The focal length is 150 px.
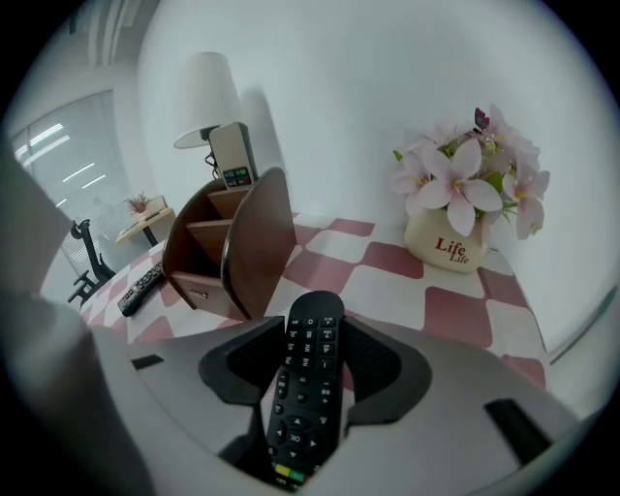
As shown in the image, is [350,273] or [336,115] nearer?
[350,273]

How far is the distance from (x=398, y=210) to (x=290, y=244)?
20.1cm

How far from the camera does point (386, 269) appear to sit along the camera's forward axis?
176 millimetres

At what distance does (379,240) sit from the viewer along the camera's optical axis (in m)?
0.231

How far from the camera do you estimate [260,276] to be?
14.1cm

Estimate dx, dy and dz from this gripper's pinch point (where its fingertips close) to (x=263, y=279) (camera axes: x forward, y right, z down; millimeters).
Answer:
(40, -42, -18)

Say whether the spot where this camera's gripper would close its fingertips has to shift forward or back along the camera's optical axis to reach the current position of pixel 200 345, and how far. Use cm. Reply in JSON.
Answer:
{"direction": "back", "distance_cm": 6.0}

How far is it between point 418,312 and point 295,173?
0.328 meters

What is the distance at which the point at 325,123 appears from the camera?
220mm

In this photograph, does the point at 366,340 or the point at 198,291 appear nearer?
the point at 366,340

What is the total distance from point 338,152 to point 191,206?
0.249 meters

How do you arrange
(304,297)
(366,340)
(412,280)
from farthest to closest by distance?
(412,280)
(304,297)
(366,340)

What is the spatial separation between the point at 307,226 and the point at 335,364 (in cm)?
24.4

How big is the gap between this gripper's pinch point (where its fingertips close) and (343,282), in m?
0.078

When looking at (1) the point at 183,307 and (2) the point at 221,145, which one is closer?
(2) the point at 221,145

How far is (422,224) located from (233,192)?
229 mm

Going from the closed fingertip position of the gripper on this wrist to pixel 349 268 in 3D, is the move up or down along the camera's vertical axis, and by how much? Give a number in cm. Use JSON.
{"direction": "up", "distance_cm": 2.2}

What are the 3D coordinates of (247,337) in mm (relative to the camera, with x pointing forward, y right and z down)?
(62, -31, 46)

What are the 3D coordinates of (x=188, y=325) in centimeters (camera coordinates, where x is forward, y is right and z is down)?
(13.0, -14.4, 9.5)

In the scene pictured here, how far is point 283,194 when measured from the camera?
0.183 m

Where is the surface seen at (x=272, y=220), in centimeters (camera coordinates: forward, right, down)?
(16.1, -4.3, -2.8)

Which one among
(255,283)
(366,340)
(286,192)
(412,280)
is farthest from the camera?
(286,192)

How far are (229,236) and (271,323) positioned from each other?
0.069 meters

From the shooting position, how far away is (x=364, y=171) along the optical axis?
0.777 ft

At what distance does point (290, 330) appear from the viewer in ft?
0.322

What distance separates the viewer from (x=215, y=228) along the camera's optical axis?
130mm

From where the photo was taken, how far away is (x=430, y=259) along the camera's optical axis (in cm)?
15.8
